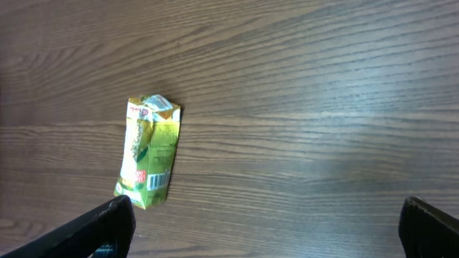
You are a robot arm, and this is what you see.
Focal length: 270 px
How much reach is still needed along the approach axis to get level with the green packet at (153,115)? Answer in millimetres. 230
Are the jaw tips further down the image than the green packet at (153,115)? yes
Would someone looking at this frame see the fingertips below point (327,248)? no
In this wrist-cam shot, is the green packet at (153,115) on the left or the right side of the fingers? left
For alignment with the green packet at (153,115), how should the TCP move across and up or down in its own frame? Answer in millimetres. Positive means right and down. [-140, 73]
